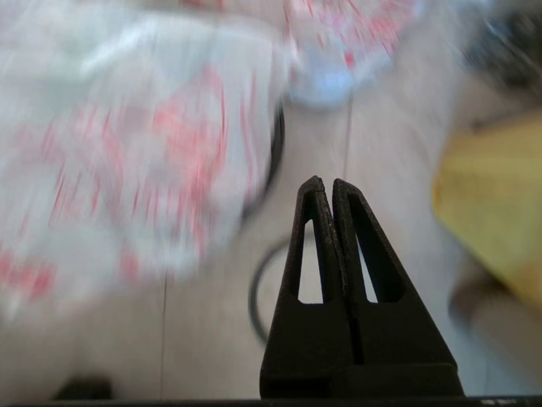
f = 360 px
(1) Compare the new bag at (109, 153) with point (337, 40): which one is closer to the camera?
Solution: new bag at (109, 153)
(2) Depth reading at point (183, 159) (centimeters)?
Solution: 33.4
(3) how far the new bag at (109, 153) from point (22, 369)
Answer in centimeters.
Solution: 58.6
